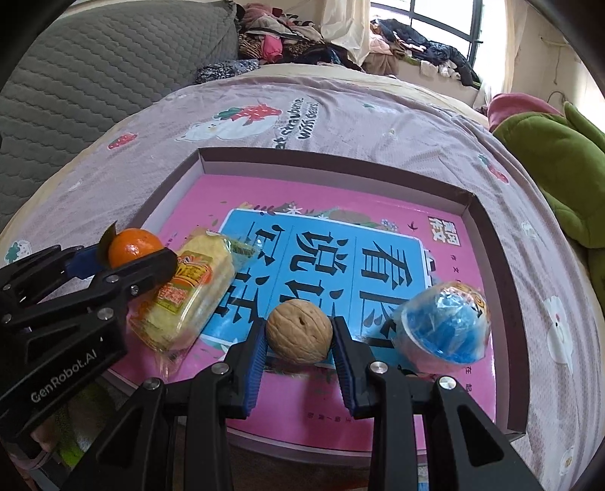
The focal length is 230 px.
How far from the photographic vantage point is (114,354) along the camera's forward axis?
0.195ft

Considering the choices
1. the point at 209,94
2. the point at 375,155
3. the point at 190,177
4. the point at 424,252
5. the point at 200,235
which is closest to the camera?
the point at 200,235

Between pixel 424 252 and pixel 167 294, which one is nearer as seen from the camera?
pixel 167 294

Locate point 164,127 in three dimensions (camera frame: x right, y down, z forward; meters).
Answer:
(-0.253, -0.254, 0.322)

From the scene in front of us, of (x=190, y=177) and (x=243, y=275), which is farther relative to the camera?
(x=190, y=177)

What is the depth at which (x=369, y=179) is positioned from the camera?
20.4cm

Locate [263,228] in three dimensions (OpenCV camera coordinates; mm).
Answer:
(-29, -29, 182)

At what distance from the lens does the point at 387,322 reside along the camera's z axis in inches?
5.40

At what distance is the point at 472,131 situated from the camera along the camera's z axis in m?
0.38

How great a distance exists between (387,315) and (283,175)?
0.524 feet

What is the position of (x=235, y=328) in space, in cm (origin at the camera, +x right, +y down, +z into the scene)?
(-3.9, 3.9, 13.4)

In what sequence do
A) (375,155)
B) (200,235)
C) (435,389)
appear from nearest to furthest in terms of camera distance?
(435,389), (200,235), (375,155)

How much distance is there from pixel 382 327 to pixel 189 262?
0.413ft

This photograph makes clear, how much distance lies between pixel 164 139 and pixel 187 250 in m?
0.29

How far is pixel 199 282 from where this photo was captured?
12.4cm

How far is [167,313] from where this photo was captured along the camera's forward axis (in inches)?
4.39

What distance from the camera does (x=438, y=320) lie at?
0.09 metres

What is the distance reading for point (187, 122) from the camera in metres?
0.32

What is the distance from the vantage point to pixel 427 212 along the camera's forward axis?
0.652ft

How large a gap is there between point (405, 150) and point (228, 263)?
0.948 ft

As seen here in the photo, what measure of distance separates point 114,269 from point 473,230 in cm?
27.9

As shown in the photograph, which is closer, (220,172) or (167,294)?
(167,294)

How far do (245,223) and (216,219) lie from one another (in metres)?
0.03
